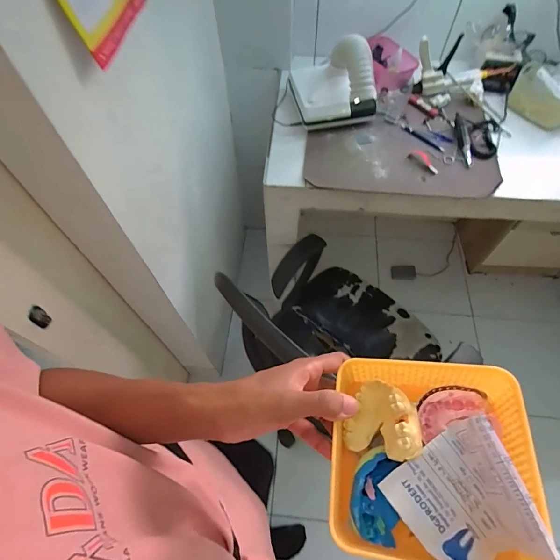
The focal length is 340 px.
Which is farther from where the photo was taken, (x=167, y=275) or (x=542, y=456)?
(x=542, y=456)

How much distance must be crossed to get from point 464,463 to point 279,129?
2.799 ft

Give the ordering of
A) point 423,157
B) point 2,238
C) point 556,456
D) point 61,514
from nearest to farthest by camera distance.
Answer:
1. point 61,514
2. point 2,238
3. point 423,157
4. point 556,456

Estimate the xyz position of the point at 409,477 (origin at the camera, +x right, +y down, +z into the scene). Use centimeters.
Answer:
(9.5, 14.6, 25.4)

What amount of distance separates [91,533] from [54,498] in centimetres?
3.1

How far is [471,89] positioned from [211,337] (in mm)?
983

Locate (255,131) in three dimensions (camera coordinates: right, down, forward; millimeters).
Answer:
(-96, -595, 1376)

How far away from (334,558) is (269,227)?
1.027 m

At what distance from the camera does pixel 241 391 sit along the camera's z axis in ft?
0.919

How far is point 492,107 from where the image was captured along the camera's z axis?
97.3 cm

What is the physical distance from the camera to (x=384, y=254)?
5.389 feet

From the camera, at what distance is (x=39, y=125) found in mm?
414

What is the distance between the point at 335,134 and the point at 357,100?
12.5cm

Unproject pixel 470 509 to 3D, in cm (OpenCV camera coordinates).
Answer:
(13.7, 16.5, 24.7)

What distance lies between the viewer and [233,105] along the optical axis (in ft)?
4.177

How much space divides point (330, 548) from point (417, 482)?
1.066 meters

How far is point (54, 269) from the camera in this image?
0.595 meters

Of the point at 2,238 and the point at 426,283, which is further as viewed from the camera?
the point at 426,283

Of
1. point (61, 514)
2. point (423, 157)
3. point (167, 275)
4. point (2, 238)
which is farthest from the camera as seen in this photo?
point (423, 157)

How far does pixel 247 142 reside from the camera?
1.427 metres

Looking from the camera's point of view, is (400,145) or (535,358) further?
(535,358)

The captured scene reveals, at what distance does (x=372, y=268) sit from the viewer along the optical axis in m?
1.637

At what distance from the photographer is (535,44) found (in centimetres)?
100.5
